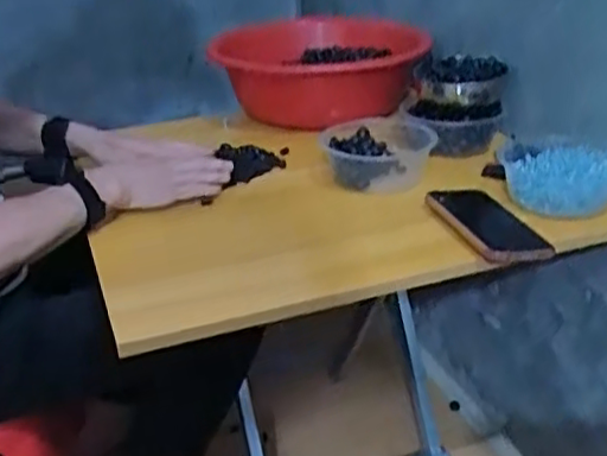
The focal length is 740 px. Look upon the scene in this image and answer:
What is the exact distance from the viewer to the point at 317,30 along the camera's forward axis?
1.423m

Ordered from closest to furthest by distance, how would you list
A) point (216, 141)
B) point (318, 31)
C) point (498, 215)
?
point (498, 215) < point (216, 141) < point (318, 31)

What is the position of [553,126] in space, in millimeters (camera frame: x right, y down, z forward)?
(332, -135, 1001)

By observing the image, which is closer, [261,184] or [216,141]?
[261,184]

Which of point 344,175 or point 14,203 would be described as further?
point 344,175

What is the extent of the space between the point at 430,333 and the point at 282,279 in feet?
2.553

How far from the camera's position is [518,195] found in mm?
888

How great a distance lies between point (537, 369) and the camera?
1.214 m

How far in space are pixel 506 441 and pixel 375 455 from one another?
8.33 inches

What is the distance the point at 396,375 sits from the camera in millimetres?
1309

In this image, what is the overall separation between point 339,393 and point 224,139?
51.1 centimetres

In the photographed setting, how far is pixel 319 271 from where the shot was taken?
0.734m

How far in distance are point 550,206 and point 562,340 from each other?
0.278 m

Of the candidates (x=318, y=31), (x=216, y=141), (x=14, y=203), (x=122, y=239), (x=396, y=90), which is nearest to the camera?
(x=14, y=203)

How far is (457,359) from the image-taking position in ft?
4.457

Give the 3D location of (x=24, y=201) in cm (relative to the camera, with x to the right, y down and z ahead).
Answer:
(-28.3, -2.7, 74.6)

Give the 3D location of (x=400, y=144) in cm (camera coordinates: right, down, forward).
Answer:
(13.6, -11.8, 105.4)

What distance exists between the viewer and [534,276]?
1094mm

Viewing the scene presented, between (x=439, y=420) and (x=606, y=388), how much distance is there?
16.54 inches

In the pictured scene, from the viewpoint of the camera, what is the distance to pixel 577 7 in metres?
0.938

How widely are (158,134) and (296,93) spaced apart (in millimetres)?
206

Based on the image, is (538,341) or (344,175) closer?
(344,175)

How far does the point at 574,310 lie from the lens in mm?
1017
